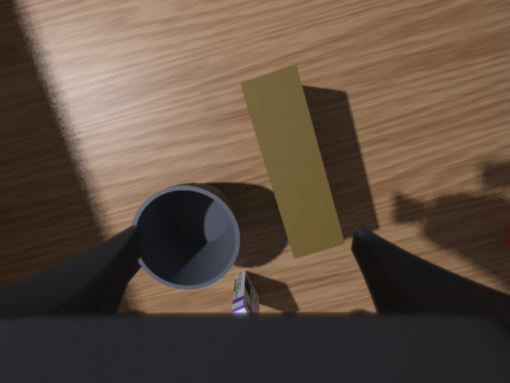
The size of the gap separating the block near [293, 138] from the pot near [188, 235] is 0.043 metres.
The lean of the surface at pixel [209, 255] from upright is 9 deg.
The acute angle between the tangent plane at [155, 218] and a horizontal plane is 81 deg.
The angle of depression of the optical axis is 79 deg.
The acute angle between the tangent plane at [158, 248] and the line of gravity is 8 deg.
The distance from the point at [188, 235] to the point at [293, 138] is 0.201 metres.
